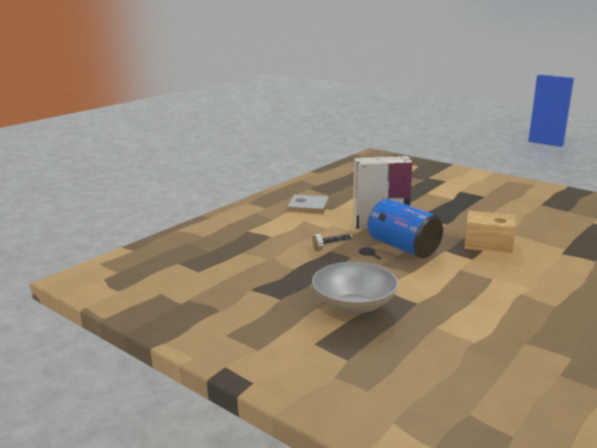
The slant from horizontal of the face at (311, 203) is 1°.
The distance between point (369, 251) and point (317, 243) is 3.5 in.
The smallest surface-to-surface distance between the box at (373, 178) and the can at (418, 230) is 0.8 in.
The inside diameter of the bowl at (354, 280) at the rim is 4.6 in.
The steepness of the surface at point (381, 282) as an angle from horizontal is 50°.
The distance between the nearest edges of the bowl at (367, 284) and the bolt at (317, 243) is 4.9 in.
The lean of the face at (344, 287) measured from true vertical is 54°.
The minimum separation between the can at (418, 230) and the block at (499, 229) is 1.7 in.
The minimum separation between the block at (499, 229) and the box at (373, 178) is 4.0 in.
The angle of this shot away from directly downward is 67°.
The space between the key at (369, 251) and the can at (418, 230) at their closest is 0.8 in.
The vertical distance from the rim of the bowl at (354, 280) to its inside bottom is 1.4 in.
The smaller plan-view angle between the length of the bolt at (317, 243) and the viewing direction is 69°.
